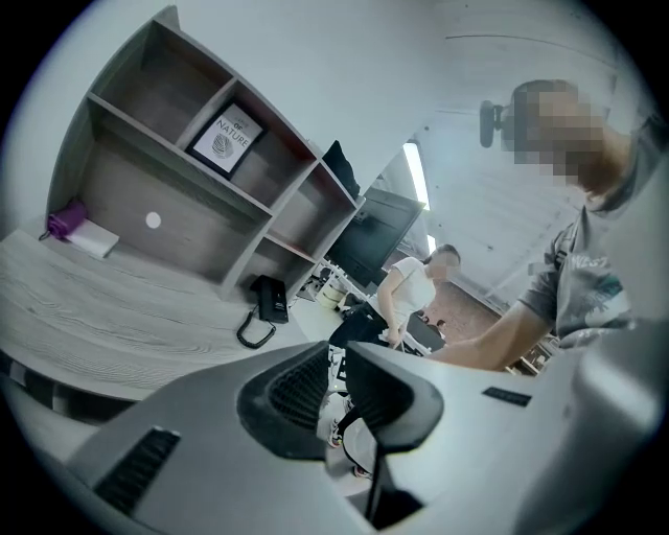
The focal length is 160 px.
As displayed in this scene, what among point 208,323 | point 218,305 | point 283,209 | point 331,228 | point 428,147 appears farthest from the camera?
point 428,147

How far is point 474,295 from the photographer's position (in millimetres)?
3638

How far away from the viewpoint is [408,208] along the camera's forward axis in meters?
0.988

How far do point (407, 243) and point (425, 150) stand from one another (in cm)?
345.4

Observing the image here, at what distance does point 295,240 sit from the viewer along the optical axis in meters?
0.670

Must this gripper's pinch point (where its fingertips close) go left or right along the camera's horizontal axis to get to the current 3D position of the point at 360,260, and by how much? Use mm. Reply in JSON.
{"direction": "right", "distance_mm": 157}

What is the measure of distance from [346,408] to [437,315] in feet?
13.740

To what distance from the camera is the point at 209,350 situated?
29.4 cm

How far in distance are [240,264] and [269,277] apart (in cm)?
19.4

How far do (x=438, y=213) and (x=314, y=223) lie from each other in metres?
3.090

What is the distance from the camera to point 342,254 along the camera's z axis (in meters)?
1.177

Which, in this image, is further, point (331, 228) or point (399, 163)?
point (399, 163)

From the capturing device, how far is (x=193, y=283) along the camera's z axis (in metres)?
0.423

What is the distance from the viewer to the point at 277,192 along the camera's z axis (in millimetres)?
482

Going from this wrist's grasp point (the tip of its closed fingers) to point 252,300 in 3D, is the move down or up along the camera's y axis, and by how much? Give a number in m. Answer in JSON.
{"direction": "down", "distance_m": 0.081}

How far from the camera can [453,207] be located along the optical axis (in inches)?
89.38

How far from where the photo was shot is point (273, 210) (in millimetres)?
444

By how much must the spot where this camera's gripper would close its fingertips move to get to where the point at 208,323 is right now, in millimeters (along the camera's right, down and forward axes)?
(-360, 102, 245)

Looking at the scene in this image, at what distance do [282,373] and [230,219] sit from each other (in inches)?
22.23

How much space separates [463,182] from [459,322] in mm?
3836

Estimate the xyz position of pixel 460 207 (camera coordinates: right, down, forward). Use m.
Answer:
(2.058, -0.997, 2.133)

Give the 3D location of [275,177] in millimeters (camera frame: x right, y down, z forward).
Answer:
(-207, -310, 479)

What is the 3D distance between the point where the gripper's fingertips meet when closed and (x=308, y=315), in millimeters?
2472

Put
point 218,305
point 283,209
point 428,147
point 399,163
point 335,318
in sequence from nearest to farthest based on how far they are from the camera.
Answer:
point 218,305 → point 283,209 → point 428,147 → point 399,163 → point 335,318

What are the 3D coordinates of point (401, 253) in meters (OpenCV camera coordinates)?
(2.194, -0.470, 5.041)

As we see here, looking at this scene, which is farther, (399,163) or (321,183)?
(399,163)

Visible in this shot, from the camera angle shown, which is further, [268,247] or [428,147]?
[428,147]
